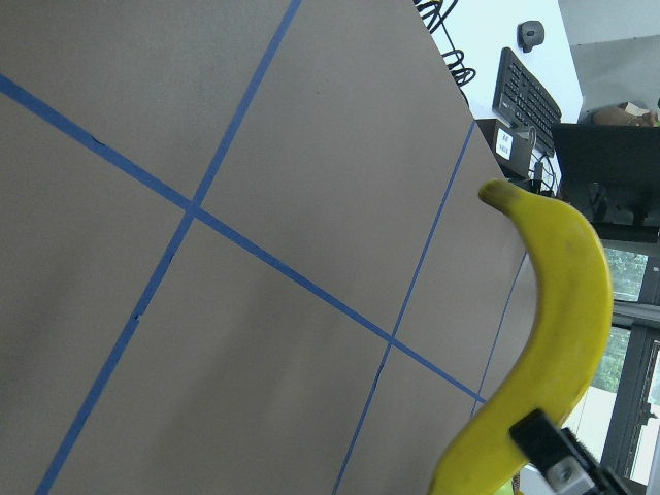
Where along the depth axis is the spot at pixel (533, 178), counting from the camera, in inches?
Maybe 48.6 inches.
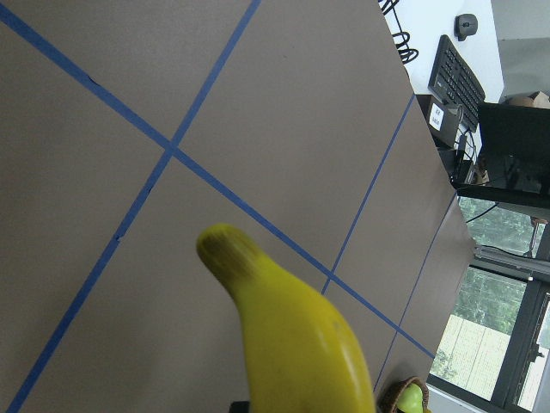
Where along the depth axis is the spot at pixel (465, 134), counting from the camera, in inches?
Maybe 51.6 inches.
